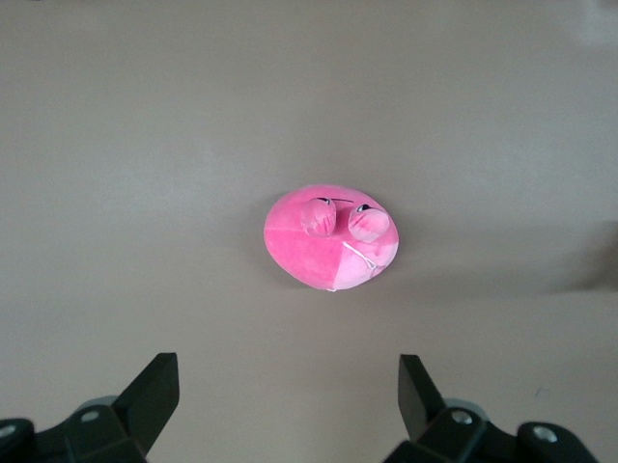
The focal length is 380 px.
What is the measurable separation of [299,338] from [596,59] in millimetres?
653

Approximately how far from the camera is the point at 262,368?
62.8cm

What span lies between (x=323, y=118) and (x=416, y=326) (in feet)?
1.226

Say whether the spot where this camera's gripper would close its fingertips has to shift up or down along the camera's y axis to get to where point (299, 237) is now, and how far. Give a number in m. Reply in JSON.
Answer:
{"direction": "up", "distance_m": 0.060}

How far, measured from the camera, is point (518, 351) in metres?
0.625

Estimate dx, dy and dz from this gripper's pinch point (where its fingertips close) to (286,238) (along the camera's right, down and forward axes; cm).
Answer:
(-2.4, -5.8, 33.4)

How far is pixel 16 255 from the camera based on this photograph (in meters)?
0.613

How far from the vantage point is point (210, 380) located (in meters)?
0.629

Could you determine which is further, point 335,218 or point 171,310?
point 171,310

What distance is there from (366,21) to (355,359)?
0.547 meters

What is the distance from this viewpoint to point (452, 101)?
1.948ft

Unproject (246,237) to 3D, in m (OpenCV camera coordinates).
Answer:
(-0.106, 0.003, 0.611)

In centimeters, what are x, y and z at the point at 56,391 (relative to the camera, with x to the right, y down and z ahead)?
(-43.4, 26.5, 63.0)

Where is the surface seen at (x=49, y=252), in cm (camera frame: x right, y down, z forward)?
(-43.3, 2.7, 61.2)

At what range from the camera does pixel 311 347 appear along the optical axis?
625 mm

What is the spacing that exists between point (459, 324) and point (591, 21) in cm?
52.5

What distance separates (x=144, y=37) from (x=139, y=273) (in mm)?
378

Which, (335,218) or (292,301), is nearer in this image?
(335,218)

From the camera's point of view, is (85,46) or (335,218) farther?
(85,46)

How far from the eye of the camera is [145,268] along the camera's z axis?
61.5cm

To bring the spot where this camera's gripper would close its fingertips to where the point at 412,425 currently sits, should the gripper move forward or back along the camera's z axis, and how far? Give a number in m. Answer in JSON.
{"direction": "back", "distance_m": 0.037}

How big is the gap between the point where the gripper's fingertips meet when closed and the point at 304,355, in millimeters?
482

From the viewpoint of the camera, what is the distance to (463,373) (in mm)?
628

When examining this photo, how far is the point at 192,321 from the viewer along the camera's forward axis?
62.1 cm

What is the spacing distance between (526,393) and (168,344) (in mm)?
611
